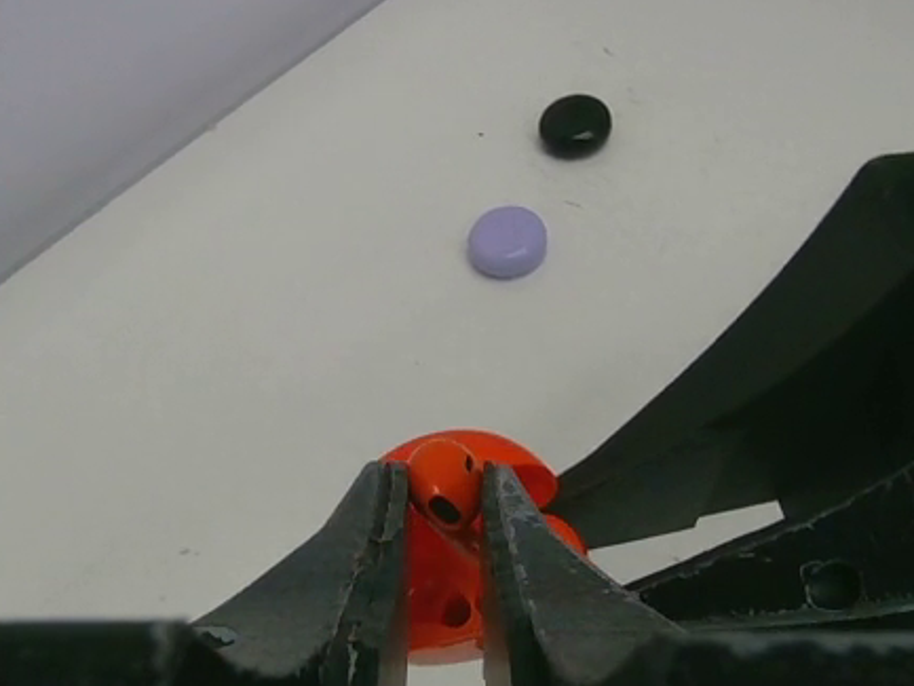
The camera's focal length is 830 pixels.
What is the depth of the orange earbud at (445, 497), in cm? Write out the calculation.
True size ≈ 1.6 cm
Endpoints: (445, 440), (445, 532)
Size in pixels = 532 - 440 = 92 px
Depth = focal length × true size / size in pixels = 830 × 1.6 / 92 = 14.4 cm
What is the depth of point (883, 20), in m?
0.565
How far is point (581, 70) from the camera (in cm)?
60.0
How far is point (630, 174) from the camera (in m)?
0.539
